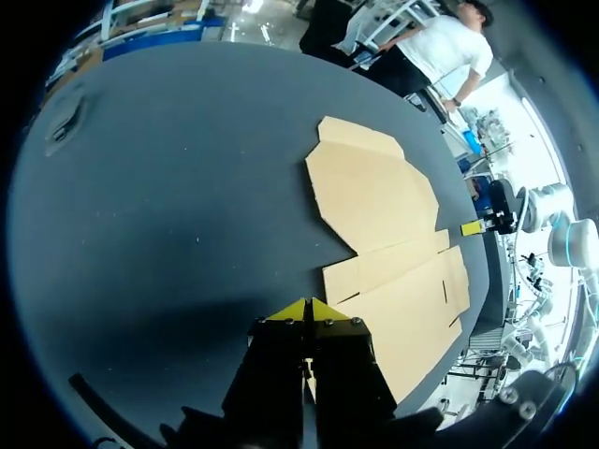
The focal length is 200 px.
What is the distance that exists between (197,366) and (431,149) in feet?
2.038

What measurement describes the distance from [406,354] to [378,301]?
0.100 metres

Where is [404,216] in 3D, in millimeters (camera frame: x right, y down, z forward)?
(137, -21, 255)

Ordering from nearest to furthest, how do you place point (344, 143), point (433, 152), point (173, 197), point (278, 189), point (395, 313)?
1. point (173, 197)
2. point (278, 189)
3. point (395, 313)
4. point (344, 143)
5. point (433, 152)

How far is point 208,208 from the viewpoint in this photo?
142 mm

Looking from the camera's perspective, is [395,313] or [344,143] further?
[344,143]

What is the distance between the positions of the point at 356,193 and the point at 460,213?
0.403 metres

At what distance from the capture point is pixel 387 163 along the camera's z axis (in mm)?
274

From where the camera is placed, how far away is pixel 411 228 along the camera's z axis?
256 mm

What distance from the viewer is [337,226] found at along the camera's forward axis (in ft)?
0.624

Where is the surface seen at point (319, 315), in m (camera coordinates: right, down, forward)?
(0.006, 0.041, 0.089)

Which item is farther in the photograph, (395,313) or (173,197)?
(395,313)

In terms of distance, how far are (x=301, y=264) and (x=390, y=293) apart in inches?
4.60

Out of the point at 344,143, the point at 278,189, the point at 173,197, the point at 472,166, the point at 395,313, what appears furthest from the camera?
the point at 472,166

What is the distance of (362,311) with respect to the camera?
7.16 inches

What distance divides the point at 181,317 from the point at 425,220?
0.342 m

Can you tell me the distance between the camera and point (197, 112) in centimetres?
15.5

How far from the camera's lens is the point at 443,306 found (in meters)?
0.261

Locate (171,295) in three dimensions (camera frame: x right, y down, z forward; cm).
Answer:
(-9.8, 4.6, 11.1)

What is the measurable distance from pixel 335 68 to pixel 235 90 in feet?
0.893

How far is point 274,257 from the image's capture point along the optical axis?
0.157 m

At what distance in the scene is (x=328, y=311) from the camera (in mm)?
94

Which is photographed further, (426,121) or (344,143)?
(426,121)
